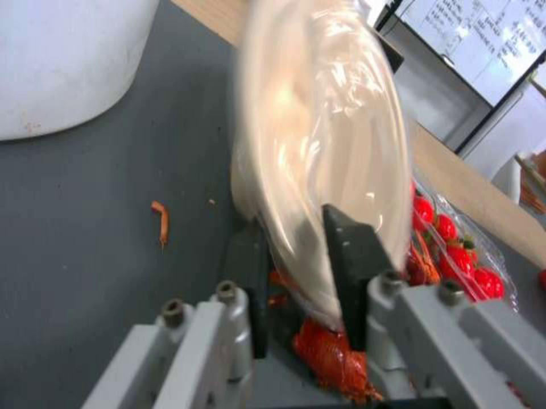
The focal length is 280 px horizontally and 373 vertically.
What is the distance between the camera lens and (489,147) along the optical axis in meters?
2.725

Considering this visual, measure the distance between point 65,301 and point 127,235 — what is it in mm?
35

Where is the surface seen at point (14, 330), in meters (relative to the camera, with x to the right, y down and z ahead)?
(-0.091, 0.033, 0.098)

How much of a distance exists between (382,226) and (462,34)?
271.0 centimetres

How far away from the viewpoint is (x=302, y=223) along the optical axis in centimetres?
12.6

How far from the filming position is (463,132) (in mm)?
2918

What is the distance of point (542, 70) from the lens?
2341mm

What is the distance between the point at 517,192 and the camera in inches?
63.67

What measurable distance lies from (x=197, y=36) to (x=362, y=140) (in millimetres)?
211

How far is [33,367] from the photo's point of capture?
3.74 inches

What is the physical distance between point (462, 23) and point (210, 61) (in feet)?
8.588

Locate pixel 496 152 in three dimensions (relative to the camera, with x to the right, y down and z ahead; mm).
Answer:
(2265, -410, 2754)

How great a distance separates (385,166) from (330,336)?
8.4 cm

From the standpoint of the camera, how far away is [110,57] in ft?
0.457

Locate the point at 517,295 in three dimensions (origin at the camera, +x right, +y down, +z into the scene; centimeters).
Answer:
(33.3, 9.0, 37.0)

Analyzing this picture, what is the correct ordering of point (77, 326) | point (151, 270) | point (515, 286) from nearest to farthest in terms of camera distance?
point (77, 326) < point (151, 270) < point (515, 286)

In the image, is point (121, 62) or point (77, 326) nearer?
point (77, 326)

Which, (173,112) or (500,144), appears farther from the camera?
(500,144)

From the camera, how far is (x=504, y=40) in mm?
2214

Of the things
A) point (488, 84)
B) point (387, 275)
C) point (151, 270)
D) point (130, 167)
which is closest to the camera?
point (387, 275)

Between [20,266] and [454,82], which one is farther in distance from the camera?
[454,82]

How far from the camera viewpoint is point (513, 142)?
8.814ft

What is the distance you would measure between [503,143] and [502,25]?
93.7 centimetres
